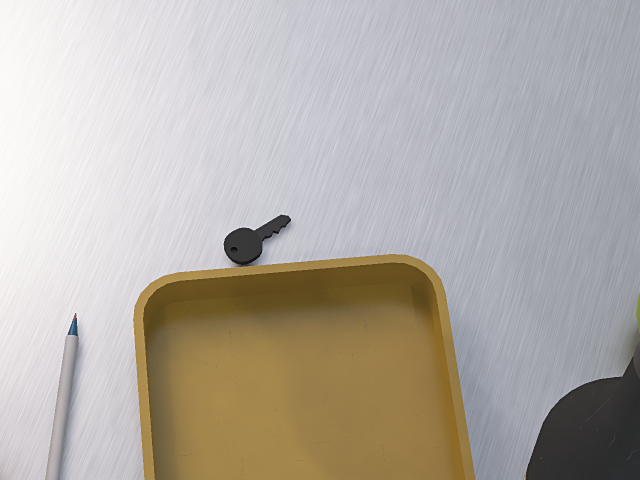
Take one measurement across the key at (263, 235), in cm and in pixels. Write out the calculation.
Physical size ≈ 3.8 cm
Edges: (226, 254), (286, 224)
Size in the image = √((286 − 226)² + (254 − 224)²) = 67 px
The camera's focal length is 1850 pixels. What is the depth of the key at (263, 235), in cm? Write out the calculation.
Distance = focal length × physical size / size in the image = 1850 × 3.8 / 67 = 104.9 cm
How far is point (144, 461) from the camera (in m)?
0.925
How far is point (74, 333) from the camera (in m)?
0.981
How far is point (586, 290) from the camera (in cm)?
100.9
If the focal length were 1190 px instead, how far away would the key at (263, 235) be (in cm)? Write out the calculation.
Distance = focal length × physical size / size in the image = 1190 × 3.8 / 67 = 67.5 cm
